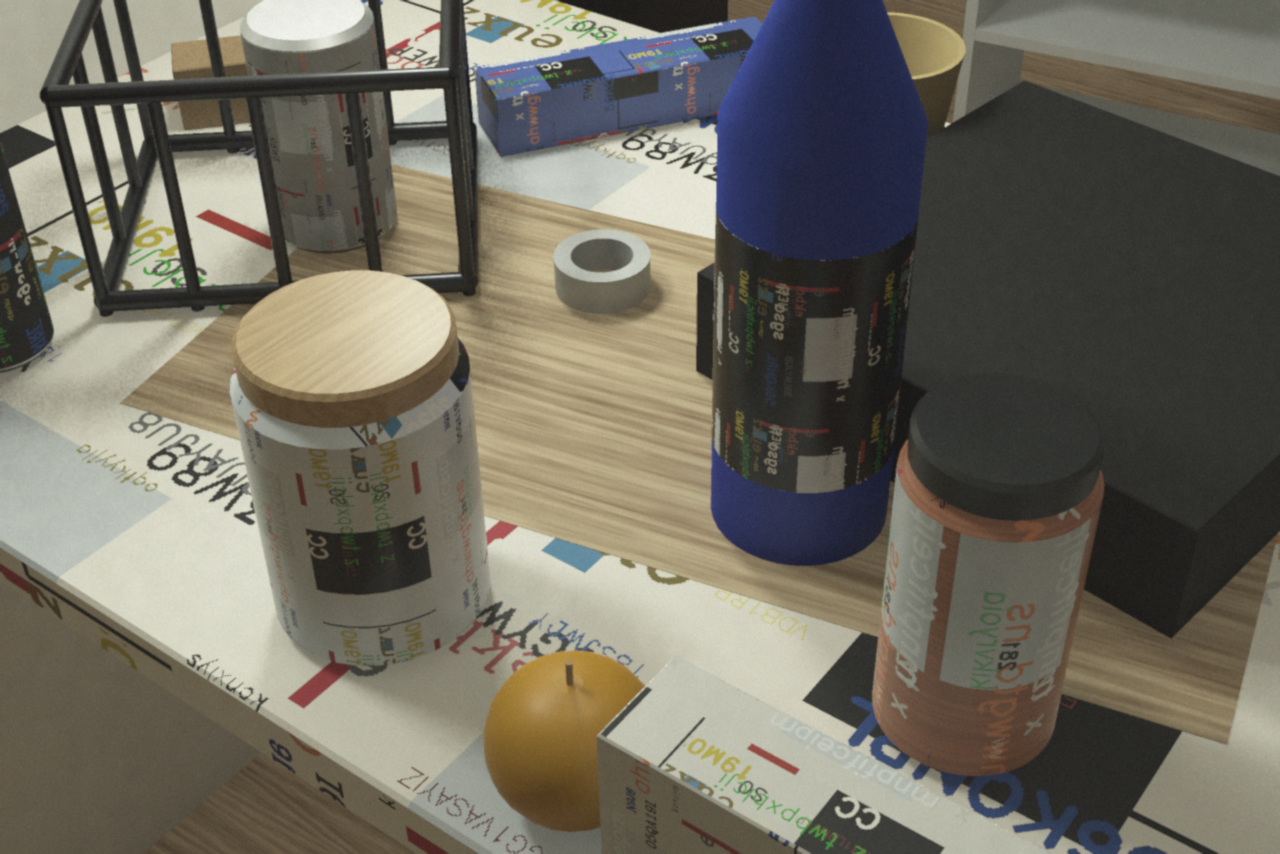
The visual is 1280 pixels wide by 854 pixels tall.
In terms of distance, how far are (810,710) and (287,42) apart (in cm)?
41.5

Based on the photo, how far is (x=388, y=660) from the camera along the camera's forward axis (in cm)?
64.0

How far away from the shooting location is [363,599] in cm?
61.9

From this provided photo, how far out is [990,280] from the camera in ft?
2.459

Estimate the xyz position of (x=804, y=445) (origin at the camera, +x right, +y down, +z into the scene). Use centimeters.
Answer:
(6.4, 0.7, 64.9)

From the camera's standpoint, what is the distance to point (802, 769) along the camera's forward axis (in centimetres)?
49.6

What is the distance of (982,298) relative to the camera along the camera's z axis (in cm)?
73.9

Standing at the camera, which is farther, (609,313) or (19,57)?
(19,57)

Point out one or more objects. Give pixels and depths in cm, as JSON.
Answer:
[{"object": "can", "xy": [320, 120], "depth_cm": 82.9}]

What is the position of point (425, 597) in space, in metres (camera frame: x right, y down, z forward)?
(-0.081, 0.064, 0.628)

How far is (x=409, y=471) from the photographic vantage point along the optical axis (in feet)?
1.932

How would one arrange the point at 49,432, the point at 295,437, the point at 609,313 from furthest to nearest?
the point at 609,313, the point at 49,432, the point at 295,437

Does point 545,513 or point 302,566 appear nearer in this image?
point 302,566

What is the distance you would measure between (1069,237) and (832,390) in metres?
0.206

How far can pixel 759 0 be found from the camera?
2.613m

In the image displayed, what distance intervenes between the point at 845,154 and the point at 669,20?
1079mm

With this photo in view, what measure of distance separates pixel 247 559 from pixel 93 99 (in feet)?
0.761

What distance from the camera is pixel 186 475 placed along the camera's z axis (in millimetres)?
741
